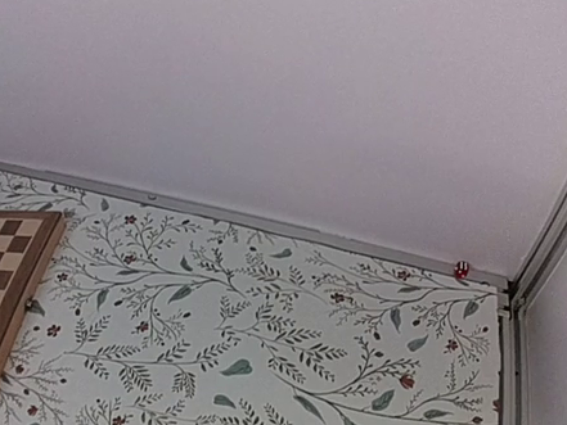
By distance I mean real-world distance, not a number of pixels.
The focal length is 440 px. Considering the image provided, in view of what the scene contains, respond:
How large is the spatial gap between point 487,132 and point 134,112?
44.2 centimetres

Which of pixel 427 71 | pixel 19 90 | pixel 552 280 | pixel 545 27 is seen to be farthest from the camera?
pixel 19 90

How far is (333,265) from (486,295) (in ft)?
0.651

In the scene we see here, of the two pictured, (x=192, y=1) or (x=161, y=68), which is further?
(x=161, y=68)

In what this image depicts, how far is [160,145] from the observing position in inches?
23.04

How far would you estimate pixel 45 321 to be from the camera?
1.459 ft

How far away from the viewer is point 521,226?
494mm

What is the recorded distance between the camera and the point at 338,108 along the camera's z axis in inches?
18.83

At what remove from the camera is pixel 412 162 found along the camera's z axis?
1.613ft

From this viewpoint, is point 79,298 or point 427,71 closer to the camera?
point 427,71

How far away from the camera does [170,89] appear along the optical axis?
0.523 m

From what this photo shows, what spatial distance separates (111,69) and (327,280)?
1.270ft

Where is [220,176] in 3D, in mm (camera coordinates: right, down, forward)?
(-85, -49, 589)

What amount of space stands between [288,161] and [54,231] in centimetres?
32.2

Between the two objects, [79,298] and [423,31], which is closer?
[423,31]

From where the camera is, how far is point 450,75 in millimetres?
414

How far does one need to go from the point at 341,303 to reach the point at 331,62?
26.6 centimetres

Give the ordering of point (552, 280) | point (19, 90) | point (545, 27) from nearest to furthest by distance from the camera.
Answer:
1. point (545, 27)
2. point (552, 280)
3. point (19, 90)

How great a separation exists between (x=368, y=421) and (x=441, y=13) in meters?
0.400

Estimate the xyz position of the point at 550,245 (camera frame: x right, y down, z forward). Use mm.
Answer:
(329, 35, 470)

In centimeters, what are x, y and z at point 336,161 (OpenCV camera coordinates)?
(6.3, -6.2, 52.1)

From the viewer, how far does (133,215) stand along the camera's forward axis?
1.922 ft

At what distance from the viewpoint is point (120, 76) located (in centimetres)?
52.9
